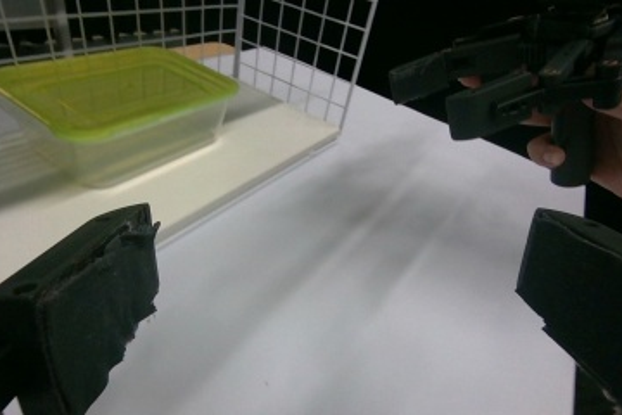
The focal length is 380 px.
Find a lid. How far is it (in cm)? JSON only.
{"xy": [97, 95], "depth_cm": 32.1}
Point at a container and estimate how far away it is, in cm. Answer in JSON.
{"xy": [87, 130], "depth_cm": 21.8}
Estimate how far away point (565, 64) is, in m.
0.177
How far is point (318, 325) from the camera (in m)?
0.224
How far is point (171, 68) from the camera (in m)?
0.324
